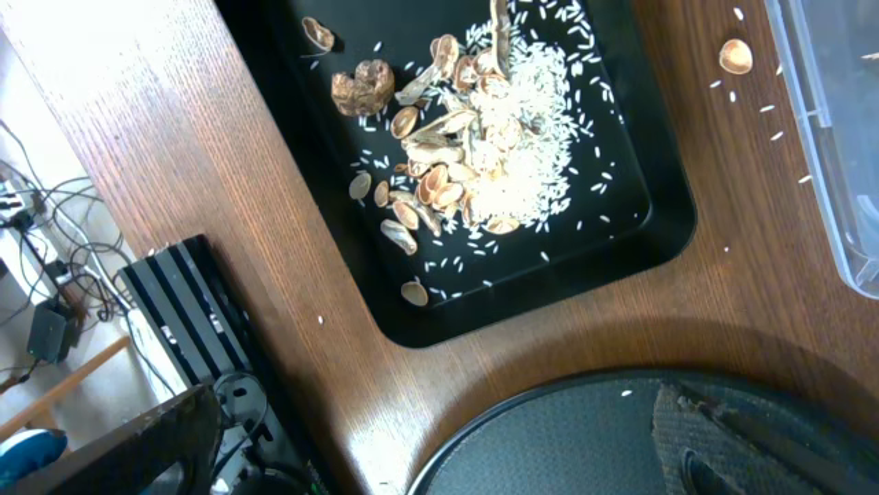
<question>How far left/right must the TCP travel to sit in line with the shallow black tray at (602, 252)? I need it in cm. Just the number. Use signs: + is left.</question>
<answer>-10.1</answer>
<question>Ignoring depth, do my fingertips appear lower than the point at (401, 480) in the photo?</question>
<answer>no</answer>
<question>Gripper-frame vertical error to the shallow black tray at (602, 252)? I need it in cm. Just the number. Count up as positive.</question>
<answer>-5.2</answer>
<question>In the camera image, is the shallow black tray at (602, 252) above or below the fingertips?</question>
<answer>above</answer>
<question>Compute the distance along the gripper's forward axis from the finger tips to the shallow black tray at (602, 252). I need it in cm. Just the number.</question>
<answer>17.8</answer>
